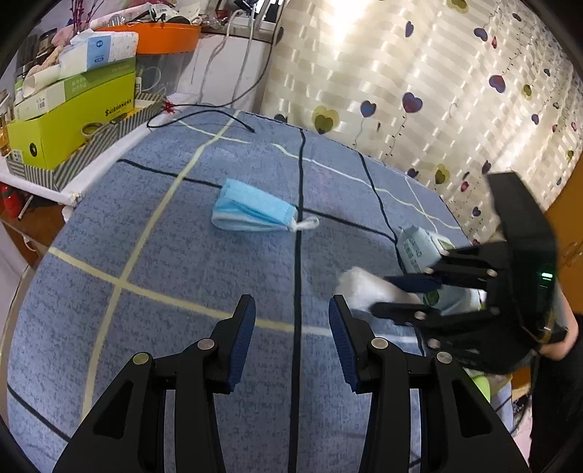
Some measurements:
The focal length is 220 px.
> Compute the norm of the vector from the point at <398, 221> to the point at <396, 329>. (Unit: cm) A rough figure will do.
Roughly 23 centimeters.
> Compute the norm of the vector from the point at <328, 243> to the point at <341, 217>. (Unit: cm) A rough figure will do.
Roughly 6 centimeters.
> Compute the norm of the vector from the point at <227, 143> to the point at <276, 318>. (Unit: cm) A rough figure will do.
Roughly 29 centimeters.
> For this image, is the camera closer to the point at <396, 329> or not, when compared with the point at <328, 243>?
Yes.
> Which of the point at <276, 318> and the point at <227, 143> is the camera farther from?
The point at <227, 143> is farther.
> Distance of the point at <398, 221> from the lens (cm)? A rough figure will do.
It's 38 centimeters away.
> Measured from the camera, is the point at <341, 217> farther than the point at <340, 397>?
Yes.
